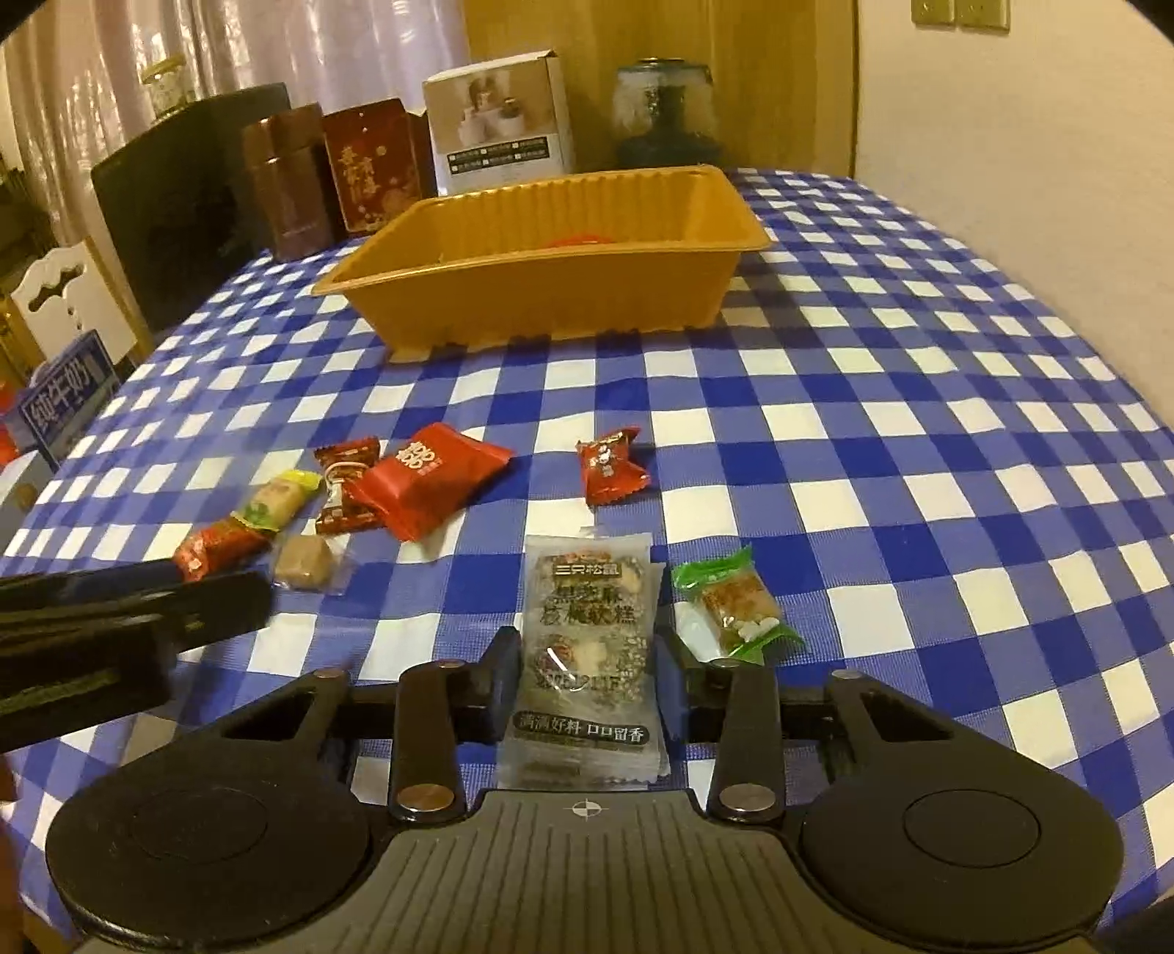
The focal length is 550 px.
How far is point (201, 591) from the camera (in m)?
0.12
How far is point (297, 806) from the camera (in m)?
0.05
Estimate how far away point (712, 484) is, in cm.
22.2
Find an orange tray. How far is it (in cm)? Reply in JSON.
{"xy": [637, 249], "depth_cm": 26.0}
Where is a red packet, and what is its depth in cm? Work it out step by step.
Location: (417, 488)
Edge pixels: (406, 445), (457, 510)
Apparent size = sqrt((457 - 406)**2 + (510 - 445)**2) = 83 px
Actual size ~ 3.5 cm
Distance = focal length * actual size / apparent size = 550 * 3.5 / 83 = 23.2 cm
